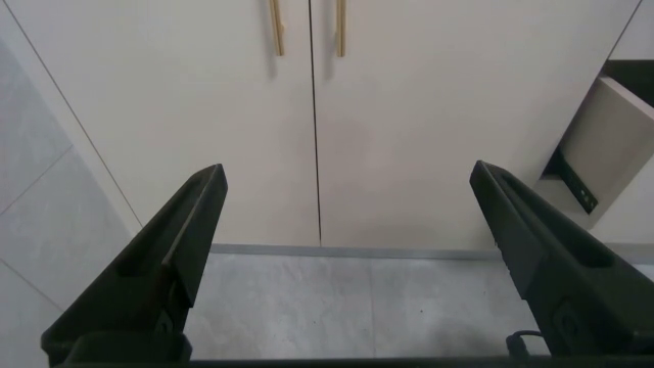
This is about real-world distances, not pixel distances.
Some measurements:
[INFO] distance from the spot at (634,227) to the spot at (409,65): 42.9 cm
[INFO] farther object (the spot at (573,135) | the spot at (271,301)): the spot at (271,301)
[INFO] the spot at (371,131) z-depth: 54.7 cm
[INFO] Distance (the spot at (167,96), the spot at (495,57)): 48.6 cm
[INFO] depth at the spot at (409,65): 47.0 cm
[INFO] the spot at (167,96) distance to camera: 51.8 cm
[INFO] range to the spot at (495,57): 45.9 cm
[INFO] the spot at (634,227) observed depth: 50.8 cm
